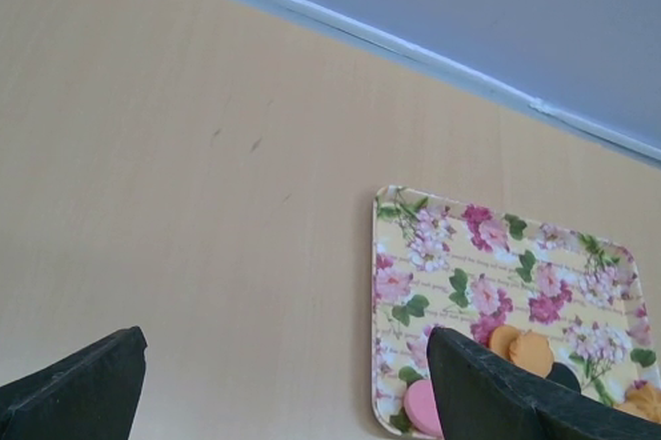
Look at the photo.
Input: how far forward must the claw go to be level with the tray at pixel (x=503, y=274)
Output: roughly 22.3 centimeters
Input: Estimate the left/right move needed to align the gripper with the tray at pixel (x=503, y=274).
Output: right 18.7 centimeters
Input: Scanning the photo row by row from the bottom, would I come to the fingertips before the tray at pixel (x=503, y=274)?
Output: yes
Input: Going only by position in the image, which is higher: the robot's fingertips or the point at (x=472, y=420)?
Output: the robot's fingertips
